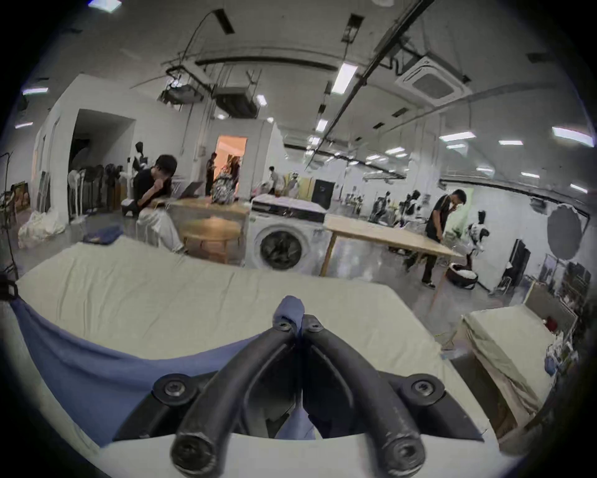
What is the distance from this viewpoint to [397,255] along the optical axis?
12.555 ft

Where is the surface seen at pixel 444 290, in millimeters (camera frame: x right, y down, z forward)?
(2548, 895, 2305)

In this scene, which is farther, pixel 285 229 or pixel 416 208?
pixel 416 208

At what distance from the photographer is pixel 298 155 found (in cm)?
746.6

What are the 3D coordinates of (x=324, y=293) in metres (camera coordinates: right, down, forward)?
(0.117, 0.248, 0.775)

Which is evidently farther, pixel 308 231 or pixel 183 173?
pixel 183 173

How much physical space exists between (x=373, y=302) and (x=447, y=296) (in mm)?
2555

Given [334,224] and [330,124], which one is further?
[330,124]

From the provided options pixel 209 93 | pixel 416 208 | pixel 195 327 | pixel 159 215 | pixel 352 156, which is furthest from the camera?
pixel 352 156

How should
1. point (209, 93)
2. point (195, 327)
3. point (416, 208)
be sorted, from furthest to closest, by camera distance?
point (209, 93), point (416, 208), point (195, 327)

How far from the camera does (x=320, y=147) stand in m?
7.376

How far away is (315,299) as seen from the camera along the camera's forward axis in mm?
723

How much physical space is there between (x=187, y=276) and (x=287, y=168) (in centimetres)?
775.5

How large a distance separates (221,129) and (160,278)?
6.678 metres

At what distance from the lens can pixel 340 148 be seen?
7.370 metres

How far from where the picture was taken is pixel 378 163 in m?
7.225

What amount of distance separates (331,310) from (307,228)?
78.7 cm

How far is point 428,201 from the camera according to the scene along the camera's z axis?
5276 mm

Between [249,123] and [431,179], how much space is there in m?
6.884

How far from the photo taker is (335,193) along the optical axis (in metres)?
7.667

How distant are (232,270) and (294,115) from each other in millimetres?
8227

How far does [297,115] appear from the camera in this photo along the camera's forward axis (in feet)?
22.126

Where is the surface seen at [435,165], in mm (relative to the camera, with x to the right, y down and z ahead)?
(5068, -2736, 4883)
